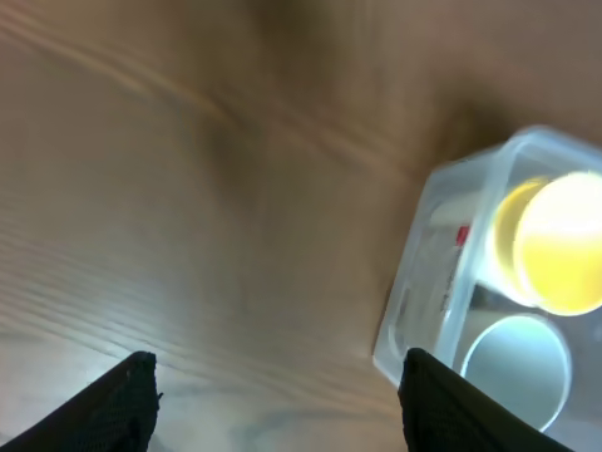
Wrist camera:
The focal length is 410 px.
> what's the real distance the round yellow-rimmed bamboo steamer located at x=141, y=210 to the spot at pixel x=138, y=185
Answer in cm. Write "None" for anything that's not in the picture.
None
